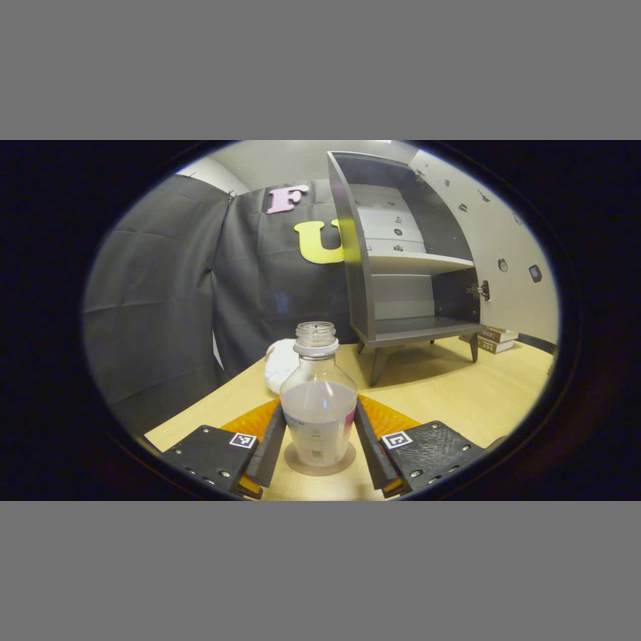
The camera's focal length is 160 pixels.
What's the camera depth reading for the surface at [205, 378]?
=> 24.6 inches
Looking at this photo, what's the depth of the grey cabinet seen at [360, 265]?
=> 12.5 inches
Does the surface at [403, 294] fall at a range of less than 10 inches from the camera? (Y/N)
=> N
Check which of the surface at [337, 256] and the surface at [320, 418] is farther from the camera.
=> the surface at [337, 256]
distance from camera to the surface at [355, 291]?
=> 16.6 inches
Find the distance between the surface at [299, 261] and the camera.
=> 29.0 inches
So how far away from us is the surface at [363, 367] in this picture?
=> 18.8 inches
